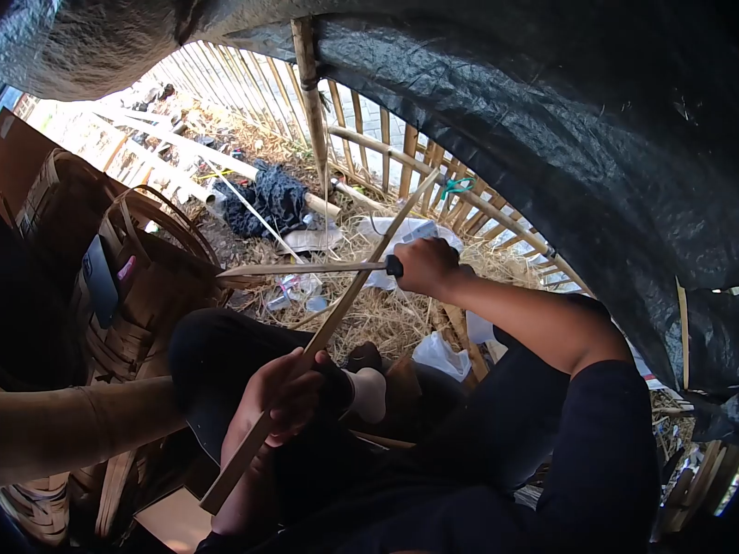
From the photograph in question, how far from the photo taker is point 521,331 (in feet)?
1.136

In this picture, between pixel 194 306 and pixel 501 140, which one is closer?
pixel 194 306

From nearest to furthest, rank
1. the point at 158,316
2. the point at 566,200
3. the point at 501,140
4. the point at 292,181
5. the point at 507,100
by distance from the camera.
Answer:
1. the point at 158,316
2. the point at 507,100
3. the point at 501,140
4. the point at 566,200
5. the point at 292,181

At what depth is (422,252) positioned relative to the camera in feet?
1.362

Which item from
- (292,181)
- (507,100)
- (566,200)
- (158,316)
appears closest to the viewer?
(158,316)

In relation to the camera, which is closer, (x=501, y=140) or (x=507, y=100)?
(x=507, y=100)

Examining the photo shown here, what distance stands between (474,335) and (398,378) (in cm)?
29.0

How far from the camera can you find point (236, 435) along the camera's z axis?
0.250 metres

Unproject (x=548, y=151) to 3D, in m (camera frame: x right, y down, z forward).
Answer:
(0.322, -0.220, 0.396)

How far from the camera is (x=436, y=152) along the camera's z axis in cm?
80.4

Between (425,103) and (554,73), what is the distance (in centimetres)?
28.8

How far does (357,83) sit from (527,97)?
0.463 metres

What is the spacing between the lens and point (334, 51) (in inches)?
21.29

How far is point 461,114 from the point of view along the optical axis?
478 mm

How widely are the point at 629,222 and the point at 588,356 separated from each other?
31.9cm

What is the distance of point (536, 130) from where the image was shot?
39.1cm

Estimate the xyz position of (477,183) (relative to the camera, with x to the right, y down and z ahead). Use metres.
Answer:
(0.346, -0.292, 0.819)

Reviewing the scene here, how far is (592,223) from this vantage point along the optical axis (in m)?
0.503

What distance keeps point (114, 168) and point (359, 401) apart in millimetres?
2424

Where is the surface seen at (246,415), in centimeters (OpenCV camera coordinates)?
(-12.9, 14.8, 25.5)

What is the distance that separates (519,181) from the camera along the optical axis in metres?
0.578

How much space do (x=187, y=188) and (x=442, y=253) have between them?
4.919ft
